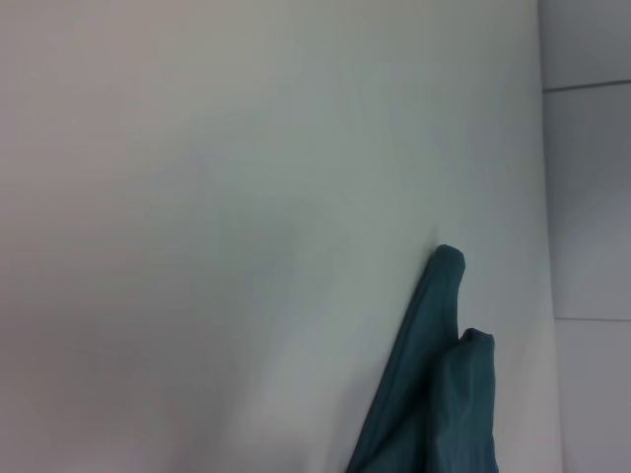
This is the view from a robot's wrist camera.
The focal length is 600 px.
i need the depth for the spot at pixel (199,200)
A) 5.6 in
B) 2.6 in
A
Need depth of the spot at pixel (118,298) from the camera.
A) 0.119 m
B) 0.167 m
A
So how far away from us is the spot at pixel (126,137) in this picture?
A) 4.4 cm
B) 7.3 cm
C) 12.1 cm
C
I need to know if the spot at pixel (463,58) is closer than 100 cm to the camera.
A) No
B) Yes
B
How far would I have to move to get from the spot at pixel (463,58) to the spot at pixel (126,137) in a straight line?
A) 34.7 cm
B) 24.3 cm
A
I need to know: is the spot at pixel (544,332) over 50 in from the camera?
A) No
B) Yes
A
